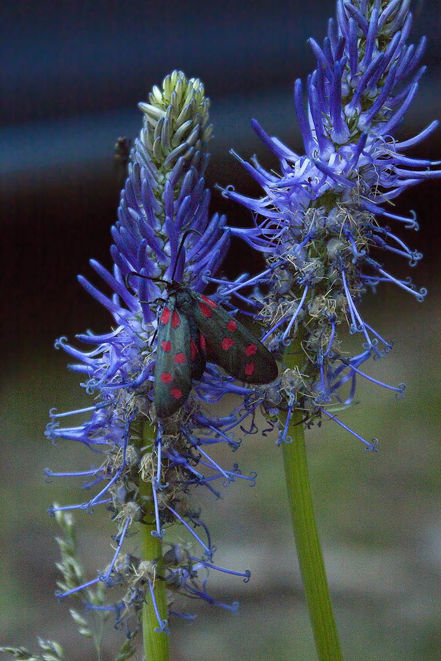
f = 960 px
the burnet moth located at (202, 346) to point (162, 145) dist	2.7 centimetres.
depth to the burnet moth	12.9 centimetres.
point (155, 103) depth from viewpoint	12.9 centimetres.
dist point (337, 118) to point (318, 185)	0.9 centimetres.
